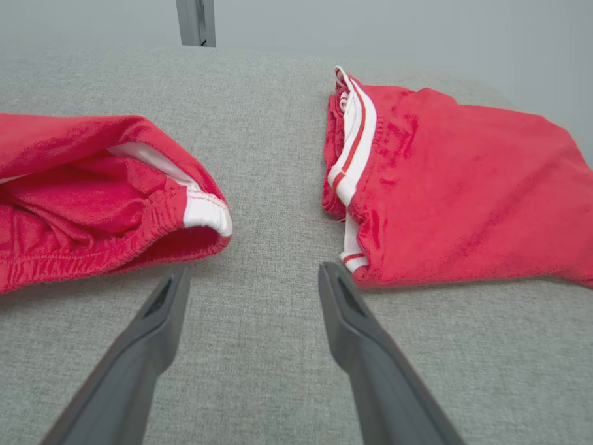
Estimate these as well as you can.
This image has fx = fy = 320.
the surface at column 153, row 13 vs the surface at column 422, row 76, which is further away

the surface at column 153, row 13

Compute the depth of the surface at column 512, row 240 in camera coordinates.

approximately 18.8 cm

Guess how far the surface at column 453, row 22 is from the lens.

approximately 60.8 cm

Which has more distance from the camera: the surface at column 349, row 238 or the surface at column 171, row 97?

the surface at column 171, row 97

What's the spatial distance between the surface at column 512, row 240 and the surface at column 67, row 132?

approximately 22.9 cm

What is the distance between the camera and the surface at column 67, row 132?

approximately 13.2 cm

